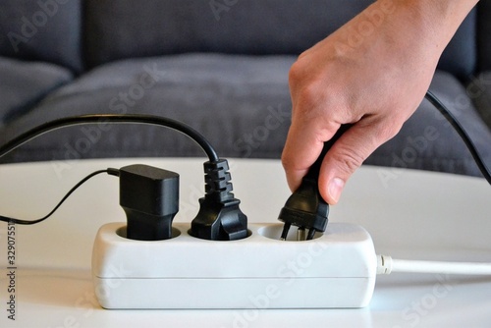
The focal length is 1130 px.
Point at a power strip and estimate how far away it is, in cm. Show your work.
Position in the image: (234, 270)
Edge pixels: (92, 270), (375, 268)
Size in pixels = √((375 − 92)² + (270 − 268)²) = 283 px
Real size ≈ 17.3 cm
Distance = focal length × real size / size in pixels = 1130 × 17.3 / 283 = 69.1 cm
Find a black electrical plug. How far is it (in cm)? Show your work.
Position in the image: (308, 200)
Edge pixels: (297, 238), (343, 125)
Size in pixels = √((343 − 297)² + (238 − 125)²) = 122 px
Real size ≈ 7.9 cm
Distance = focal length × real size / size in pixels = 1130 × 7.9 / 122 = 73.2 cm
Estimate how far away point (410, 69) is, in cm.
73.8
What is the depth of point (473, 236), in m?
0.868
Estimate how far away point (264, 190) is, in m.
0.976
